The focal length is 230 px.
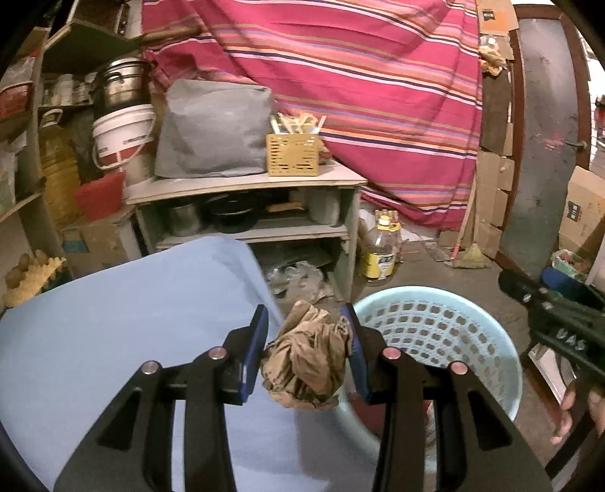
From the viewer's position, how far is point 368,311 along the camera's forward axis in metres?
0.282

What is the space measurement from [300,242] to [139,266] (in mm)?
748

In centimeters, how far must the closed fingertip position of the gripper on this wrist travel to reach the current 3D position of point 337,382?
5.1

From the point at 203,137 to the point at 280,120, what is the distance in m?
0.255

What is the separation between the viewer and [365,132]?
0.924 metres

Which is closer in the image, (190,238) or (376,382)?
(376,382)

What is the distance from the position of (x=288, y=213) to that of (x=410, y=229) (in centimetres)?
87.5

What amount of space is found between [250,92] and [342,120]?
451mm

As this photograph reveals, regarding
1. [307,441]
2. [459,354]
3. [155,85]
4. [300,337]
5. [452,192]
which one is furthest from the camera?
[452,192]

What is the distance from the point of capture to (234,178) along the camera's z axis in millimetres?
685

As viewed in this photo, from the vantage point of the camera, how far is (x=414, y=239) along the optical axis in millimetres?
1410

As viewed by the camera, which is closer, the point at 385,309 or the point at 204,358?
the point at 204,358

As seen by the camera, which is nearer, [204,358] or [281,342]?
[204,358]

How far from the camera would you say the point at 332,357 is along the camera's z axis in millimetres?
88

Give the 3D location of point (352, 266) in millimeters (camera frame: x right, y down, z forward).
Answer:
(179, 64, 826)

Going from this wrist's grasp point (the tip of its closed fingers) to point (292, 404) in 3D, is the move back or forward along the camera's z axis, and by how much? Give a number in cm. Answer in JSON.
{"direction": "back", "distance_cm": 4.6}

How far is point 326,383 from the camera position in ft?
0.279

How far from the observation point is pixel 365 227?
1.100 m

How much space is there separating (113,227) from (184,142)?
0.365 meters

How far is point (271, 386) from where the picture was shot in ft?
0.294

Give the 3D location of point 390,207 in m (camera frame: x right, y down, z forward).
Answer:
(0.470, -0.220, 1.183)

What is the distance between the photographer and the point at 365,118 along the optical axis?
89.2cm

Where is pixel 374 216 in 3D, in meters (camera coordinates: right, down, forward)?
(0.385, -0.172, 1.205)

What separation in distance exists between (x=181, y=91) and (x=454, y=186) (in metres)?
1.446

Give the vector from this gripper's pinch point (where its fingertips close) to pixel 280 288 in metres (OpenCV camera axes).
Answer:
(-0.092, 0.127, 0.807)

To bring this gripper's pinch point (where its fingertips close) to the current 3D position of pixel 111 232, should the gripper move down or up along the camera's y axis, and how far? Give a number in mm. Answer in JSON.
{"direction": "up", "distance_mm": 82}

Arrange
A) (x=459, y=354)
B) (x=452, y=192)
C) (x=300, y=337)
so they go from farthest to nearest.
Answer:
1. (x=452, y=192)
2. (x=459, y=354)
3. (x=300, y=337)
